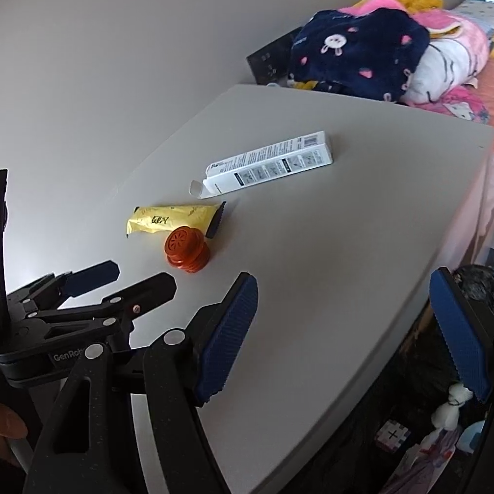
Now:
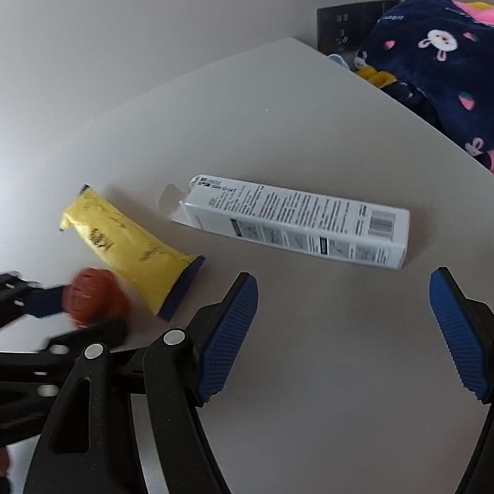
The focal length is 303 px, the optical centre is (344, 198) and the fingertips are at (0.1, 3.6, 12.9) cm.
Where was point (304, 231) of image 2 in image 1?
[273, 160]
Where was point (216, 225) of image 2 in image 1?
[227, 184]
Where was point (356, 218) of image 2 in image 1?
[297, 143]
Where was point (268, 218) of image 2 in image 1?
[253, 163]
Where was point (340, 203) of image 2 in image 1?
[287, 142]
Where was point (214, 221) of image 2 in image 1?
[225, 181]
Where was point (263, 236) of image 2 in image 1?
[254, 176]
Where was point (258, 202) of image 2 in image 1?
[246, 159]
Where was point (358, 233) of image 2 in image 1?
[299, 148]
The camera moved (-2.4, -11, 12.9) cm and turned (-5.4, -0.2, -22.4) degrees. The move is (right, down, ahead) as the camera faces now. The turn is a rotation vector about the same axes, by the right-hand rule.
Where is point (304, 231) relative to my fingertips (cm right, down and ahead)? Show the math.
In image 1: (273, 160)
Lens distortion: small
With the camera's turn undone = (273, 160) rotated by (5.4, 0.2, 22.4) degrees = (298, 107)
Disparity in y = 107 - 231 = -124 px
Pixels from centre = 107 - 198 = -91 px
Depth = (focal length * move down - pixels from centre * move ahead) / disparity = (303 * (-11) - (-91) * 12.9) / (-124) = (-3333 - (-1173.9)) / (-124) = -2159.1 / (-124) = 17.4 cm
Right of the camera = (x - centre x) * depth / focal length = (304 - 344) * 17.4 / 303 = -2.3 cm
Down from the camera = (y - centre y) * depth / focal length = (231 - 198) * 17.4 / 303 = 1.9 cm
From the fingertips = (right, down, depth) - fingertips = (-2.3, 1.9, 17.4) - (0.1, 3.6, 12.9) = (-2.4, -1.7, 4.5) cm
Is that point where the fingertips would close? no
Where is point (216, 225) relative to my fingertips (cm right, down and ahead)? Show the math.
In image 1: (227, 184)
Lens distortion: too large to triangulate
Depth by eye ≈ 18.3 cm
Right of the camera ≈ -8.3 cm
Down from the camera ≈ 1.8 cm
From the fingertips = (right, down, depth) - fingertips = (-8.3, 1.8, 18.3) - (0.1, 3.6, 12.9) = (-8.4, -1.8, 5.4) cm
Is that point where the fingertips would close? no
